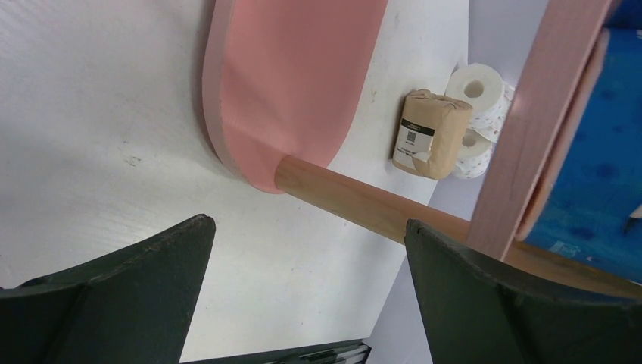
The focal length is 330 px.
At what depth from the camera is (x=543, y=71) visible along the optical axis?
0.10 m

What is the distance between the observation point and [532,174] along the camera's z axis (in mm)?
109

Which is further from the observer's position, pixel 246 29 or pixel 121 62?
pixel 246 29

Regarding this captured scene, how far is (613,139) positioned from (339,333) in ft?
1.98

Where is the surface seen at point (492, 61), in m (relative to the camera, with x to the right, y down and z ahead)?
(0.394, -0.284, 0.737)

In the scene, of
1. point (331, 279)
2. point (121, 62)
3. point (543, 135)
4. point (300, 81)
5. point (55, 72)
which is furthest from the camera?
point (331, 279)

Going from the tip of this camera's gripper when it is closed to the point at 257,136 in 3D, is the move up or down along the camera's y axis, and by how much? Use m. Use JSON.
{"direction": "up", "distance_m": 0.052}

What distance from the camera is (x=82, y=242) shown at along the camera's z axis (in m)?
0.18

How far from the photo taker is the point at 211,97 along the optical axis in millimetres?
200

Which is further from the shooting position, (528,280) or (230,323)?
(230,323)

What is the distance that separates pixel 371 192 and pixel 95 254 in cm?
17.6

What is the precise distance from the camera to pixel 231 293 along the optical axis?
31.4cm

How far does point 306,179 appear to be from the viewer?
24.8 cm

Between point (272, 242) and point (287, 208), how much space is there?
0.04m

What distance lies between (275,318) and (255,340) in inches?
1.34

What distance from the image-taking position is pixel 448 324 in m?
0.10

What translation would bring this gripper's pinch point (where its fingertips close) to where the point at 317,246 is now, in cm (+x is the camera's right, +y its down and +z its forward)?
(0.3, 6.3, 28.4)

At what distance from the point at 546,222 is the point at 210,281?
9.85 inches

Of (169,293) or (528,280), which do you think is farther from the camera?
(169,293)

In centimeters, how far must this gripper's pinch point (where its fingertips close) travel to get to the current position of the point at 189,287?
5.5

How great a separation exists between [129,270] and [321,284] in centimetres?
42.2

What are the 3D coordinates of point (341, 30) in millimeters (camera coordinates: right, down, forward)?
(19, -131, 275)

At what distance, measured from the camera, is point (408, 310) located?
2.892 ft

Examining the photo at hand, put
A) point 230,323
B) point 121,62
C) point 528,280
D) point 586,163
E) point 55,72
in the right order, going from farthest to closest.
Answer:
point 230,323 → point 121,62 → point 55,72 → point 586,163 → point 528,280

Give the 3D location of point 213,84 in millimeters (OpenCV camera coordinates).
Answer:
(-64, -61, 197)

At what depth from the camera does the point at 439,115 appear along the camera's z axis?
0.47 m

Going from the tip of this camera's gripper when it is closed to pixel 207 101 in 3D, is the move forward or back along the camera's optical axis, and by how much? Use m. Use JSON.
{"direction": "forward", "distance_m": 0.053}
